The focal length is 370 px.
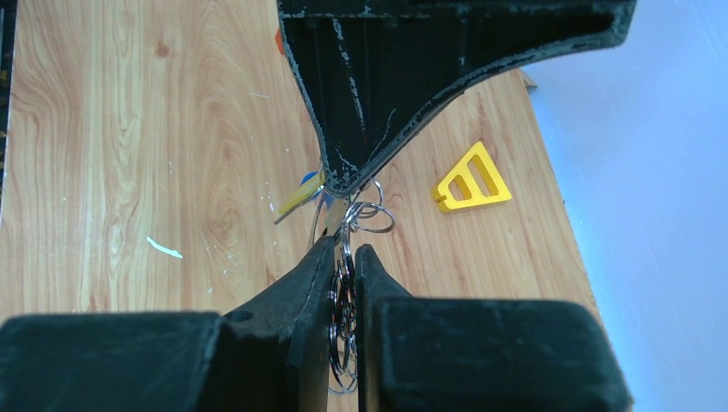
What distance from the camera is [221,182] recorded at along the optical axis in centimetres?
36.7

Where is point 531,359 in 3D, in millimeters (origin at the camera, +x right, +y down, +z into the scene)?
(15, 13, 32)

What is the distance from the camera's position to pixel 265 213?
0.38 metres

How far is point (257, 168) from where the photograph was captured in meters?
0.39

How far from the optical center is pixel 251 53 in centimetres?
43.0

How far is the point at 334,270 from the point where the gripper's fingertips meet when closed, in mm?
20

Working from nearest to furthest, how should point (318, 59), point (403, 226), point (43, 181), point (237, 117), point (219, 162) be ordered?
point (318, 59) → point (43, 181) → point (219, 162) → point (237, 117) → point (403, 226)

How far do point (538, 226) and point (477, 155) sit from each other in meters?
0.15

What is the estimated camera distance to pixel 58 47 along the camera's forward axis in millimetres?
337

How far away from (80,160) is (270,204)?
169mm

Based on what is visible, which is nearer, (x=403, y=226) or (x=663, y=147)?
(x=403, y=226)

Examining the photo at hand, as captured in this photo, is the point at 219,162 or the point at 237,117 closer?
the point at 219,162

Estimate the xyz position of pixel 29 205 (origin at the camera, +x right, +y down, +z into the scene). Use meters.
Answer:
(-0.264, 0.001, 0.291)

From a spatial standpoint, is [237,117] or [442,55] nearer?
[442,55]

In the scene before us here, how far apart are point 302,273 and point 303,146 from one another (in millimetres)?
332

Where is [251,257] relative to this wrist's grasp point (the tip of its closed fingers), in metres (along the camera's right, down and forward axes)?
(-0.100, 0.034, 0.208)

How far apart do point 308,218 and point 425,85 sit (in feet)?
0.98

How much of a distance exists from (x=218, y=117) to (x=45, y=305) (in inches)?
8.68

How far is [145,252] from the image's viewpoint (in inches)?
12.50

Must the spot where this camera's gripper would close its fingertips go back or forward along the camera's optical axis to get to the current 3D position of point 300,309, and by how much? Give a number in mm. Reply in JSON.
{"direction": "back", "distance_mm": 67}

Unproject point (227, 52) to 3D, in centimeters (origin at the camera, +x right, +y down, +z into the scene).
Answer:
(-15.0, -17.1, 41.5)

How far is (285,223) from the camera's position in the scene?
38.4cm

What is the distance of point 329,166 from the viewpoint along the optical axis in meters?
0.16

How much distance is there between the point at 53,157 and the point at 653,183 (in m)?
0.72

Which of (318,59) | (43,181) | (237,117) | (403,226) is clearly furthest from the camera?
(403,226)

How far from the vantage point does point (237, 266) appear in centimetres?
34.9

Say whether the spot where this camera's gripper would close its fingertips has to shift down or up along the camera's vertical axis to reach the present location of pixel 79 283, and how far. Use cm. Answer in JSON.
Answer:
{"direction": "down", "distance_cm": 4.5}
